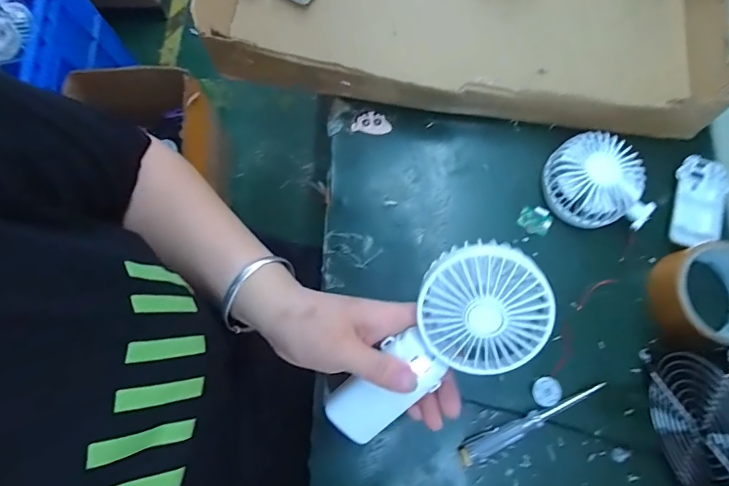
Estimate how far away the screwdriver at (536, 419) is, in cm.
36.5
